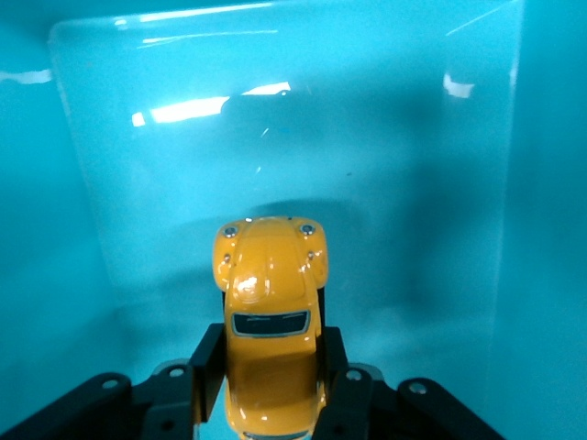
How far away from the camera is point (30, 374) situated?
0.472ft

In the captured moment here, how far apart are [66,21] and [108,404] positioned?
0.529 feet

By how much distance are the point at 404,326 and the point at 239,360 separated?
119mm

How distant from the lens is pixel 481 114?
0.179 meters

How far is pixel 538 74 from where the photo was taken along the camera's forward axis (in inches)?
6.49

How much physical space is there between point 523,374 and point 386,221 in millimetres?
117

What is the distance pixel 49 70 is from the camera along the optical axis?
163 mm

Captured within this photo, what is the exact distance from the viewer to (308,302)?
13.6 cm

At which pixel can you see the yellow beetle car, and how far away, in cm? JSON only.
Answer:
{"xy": [268, 321], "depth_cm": 13.4}

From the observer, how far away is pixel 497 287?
208 millimetres

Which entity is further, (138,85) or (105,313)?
(105,313)

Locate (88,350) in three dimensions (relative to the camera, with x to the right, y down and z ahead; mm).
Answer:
(-106, 65, 179)

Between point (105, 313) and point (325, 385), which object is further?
point (105, 313)

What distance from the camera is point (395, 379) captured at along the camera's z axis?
22.7 centimetres

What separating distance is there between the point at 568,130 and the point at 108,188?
0.725ft

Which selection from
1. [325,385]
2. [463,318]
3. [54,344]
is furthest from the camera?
[463,318]

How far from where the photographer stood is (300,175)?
186 millimetres

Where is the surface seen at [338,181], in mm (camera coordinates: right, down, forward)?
(22, -22, 187)
